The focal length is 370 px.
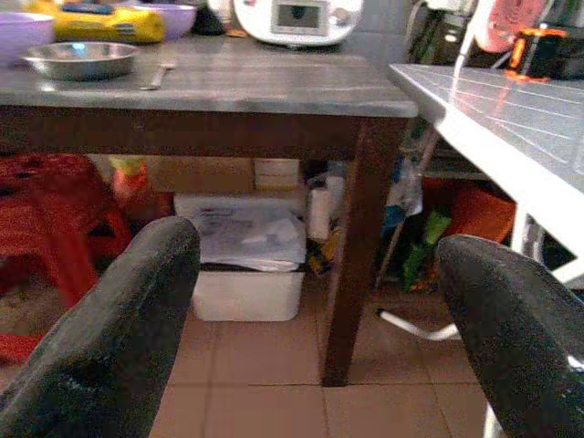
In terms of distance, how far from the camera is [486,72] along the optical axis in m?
0.736

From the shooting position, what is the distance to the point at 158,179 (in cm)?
103.6

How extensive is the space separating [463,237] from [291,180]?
999mm

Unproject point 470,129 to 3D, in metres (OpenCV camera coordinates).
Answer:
(0.214, -0.106, 0.447)

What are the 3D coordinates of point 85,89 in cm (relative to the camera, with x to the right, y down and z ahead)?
(-27.0, -16.3, 47.5)

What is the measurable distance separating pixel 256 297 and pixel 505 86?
0.738 m

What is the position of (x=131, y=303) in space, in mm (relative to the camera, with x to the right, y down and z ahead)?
(-28, 15, 64)

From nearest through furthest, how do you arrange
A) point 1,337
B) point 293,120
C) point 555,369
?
point 555,369
point 293,120
point 1,337

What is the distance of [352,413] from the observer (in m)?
0.849

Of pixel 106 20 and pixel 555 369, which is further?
pixel 106 20

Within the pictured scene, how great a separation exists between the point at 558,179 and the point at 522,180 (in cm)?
3.8

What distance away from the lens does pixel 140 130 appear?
0.496 meters

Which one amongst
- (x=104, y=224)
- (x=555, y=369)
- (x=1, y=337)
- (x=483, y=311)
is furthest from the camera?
(x=104, y=224)

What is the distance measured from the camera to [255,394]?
34.59 inches

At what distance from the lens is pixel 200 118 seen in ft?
1.602

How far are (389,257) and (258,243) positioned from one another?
1.367 feet

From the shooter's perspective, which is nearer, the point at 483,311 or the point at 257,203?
the point at 483,311

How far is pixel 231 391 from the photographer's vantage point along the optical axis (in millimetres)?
883

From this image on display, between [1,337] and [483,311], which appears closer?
[483,311]

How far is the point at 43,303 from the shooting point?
41.09 inches

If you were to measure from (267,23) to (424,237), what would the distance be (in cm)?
66.3

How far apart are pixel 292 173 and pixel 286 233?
0.674 feet

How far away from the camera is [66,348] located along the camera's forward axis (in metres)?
0.056
